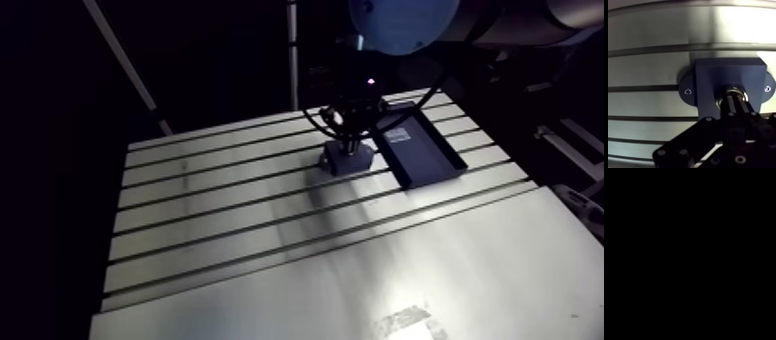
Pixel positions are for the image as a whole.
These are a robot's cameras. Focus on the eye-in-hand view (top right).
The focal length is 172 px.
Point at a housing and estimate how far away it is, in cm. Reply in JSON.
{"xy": [730, 73], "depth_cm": 17.5}
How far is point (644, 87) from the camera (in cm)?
21.5
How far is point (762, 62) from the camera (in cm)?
17.7
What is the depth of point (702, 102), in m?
0.19
